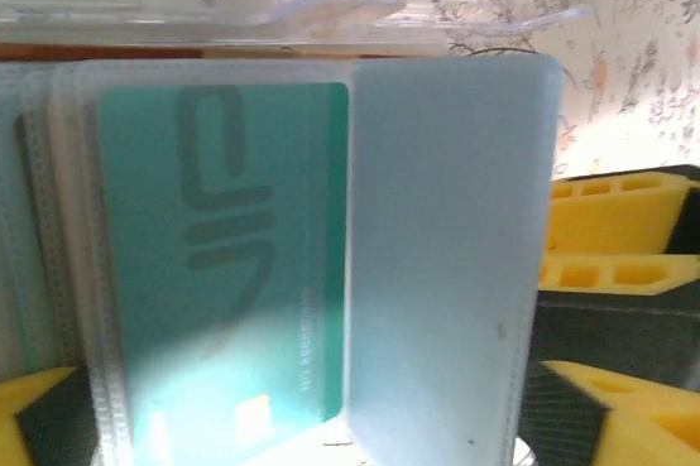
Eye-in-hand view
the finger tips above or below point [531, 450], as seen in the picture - Above.
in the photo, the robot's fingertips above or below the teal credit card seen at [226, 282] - Below.
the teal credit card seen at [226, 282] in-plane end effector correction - Left: 17 millimeters, up: 15 millimeters.
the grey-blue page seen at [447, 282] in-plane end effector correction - Right: 26 millimeters, up: 19 millimeters.
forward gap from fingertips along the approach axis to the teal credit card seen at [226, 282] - 13 millimeters.
